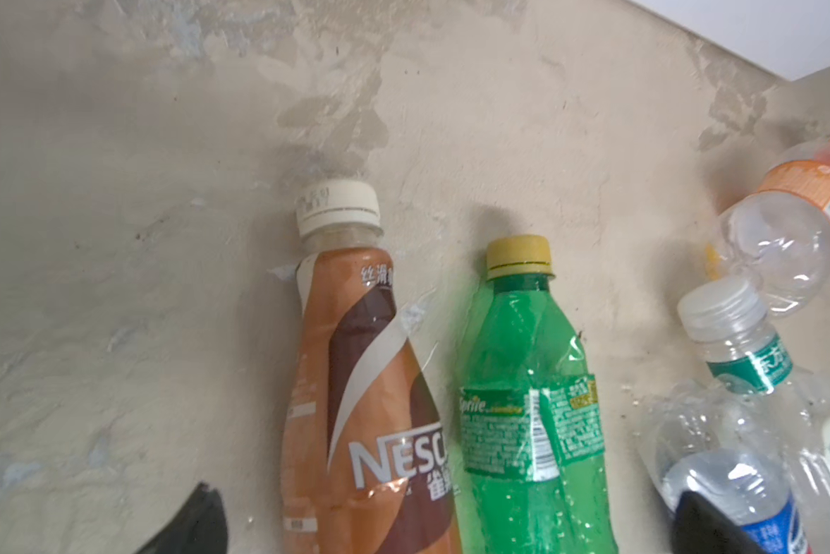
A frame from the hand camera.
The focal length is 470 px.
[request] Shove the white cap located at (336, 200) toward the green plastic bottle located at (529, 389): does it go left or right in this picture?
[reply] Right.
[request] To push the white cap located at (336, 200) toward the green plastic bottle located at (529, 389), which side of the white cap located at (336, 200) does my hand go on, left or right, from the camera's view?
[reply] Left.
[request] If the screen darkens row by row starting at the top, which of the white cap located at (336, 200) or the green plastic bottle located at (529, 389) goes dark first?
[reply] The white cap.
